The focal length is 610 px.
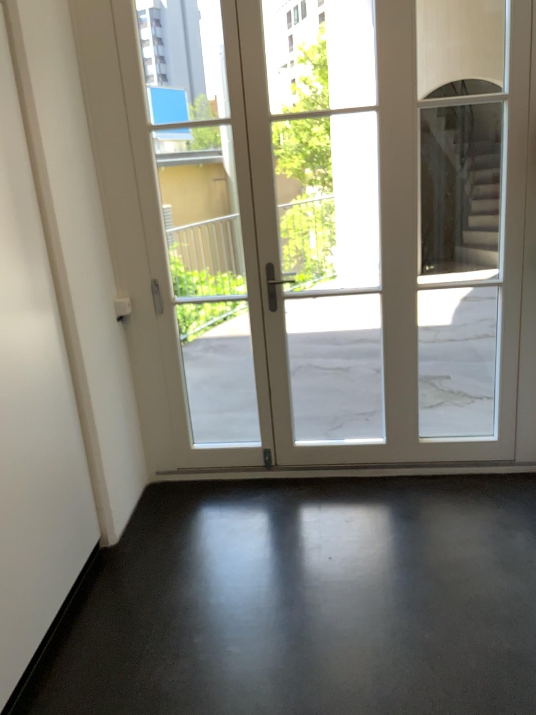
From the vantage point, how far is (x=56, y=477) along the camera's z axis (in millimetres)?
2252

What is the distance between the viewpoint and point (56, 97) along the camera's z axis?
2.28 metres

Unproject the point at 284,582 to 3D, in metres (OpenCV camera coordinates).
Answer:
(0.07, 0.87, 2.38)

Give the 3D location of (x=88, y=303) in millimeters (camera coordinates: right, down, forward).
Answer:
(-744, -225, 2528)

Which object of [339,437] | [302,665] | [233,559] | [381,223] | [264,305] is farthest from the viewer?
[339,437]

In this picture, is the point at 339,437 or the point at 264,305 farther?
the point at 339,437

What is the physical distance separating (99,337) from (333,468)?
1333 millimetres

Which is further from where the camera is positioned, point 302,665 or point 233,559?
point 233,559

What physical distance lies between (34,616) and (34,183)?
1486 millimetres

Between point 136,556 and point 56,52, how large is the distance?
79.9 inches

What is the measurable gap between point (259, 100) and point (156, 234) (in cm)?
76

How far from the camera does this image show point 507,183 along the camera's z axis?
2597 millimetres

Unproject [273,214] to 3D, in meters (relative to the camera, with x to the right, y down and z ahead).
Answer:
(0.02, -0.64, 2.76)

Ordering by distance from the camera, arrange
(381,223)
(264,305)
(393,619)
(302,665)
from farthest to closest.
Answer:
(264,305) → (381,223) → (393,619) → (302,665)

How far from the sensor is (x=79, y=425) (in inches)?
97.1

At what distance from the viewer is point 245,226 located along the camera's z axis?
2781 mm

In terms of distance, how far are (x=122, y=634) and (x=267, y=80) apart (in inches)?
89.1

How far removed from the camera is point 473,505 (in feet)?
9.17

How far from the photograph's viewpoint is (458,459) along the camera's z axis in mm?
3032

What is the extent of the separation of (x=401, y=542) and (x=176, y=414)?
49.3 inches

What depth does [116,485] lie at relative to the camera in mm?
2750

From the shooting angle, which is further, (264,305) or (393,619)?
(264,305)

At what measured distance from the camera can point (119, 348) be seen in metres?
2.93
